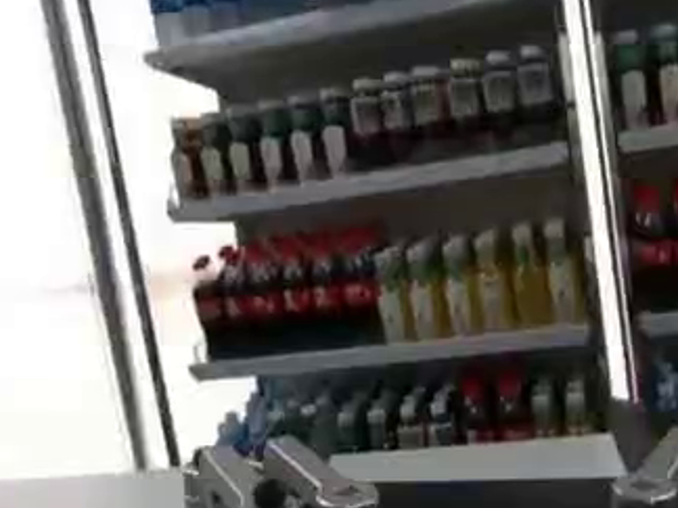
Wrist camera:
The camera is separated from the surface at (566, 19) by 1.18 meters.
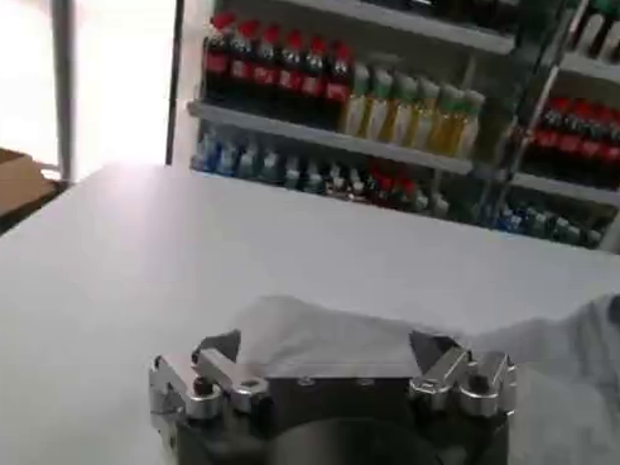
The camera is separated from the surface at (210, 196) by 0.48 meters.
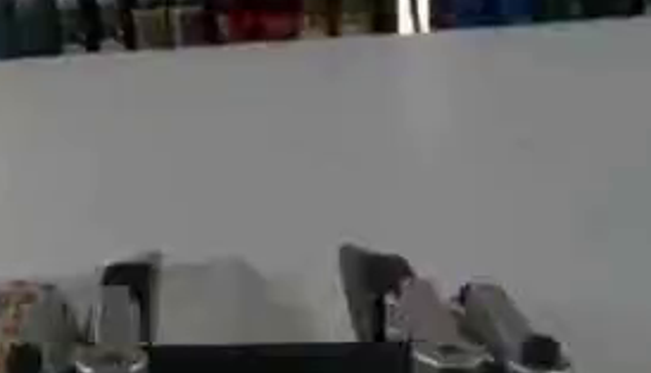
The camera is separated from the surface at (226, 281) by 0.35 meters.
